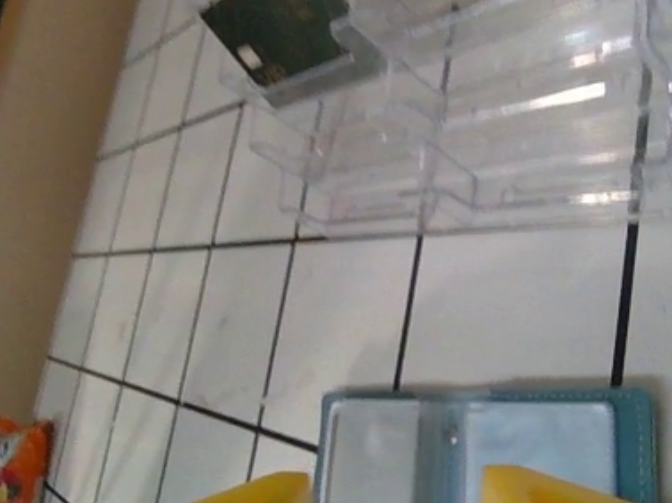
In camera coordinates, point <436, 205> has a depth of 29.3 centimeters.
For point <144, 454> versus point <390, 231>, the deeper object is point <144, 454>.
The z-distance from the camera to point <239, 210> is 44.0 centimeters.
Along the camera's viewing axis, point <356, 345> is 31.5 centimeters out.
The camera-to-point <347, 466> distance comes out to 28.3 centimeters.
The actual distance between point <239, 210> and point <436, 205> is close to 17.8 centimeters.
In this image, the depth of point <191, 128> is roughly 53.9 centimeters.
